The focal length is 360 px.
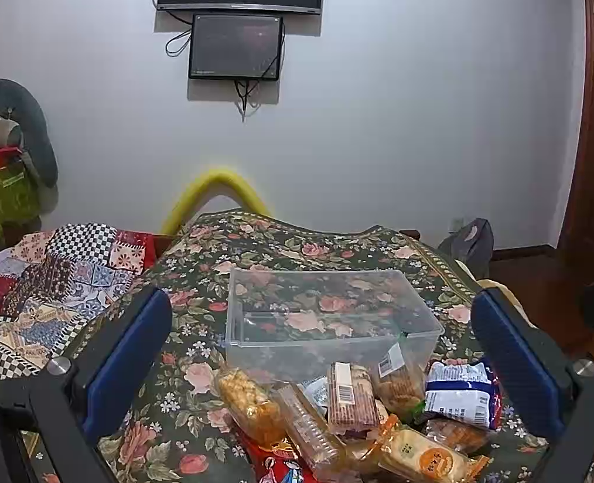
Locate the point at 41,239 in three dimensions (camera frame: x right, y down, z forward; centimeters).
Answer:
(-85.0, 2.9, 98.3)

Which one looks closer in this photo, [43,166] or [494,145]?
[43,166]

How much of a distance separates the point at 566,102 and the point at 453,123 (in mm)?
932

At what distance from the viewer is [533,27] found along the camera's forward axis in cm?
147.1

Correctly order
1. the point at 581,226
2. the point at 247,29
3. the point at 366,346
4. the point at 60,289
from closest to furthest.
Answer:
the point at 366,346, the point at 60,289, the point at 247,29, the point at 581,226

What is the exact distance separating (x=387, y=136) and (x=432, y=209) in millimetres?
491

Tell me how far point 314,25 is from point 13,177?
155.8cm

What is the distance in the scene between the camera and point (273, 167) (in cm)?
164.0

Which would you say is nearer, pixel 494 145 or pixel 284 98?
pixel 284 98

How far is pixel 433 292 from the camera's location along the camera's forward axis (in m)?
0.643

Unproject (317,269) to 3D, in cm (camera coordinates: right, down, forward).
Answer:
(4.2, 5.7, 73.0)

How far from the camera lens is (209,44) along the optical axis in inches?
51.72

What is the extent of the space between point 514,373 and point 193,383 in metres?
0.382

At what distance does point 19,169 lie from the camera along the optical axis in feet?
4.249

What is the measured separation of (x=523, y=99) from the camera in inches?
64.73

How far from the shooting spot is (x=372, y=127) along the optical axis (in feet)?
5.311

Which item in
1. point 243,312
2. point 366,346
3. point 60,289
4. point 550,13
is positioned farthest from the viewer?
point 550,13

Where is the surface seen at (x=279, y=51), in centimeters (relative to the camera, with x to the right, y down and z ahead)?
(-8.6, -79.4, 136.6)

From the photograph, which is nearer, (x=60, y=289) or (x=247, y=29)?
(x=60, y=289)

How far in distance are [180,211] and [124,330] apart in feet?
5.351

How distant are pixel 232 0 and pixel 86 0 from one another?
75.0cm

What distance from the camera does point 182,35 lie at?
4.417ft

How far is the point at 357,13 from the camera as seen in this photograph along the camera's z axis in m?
1.390
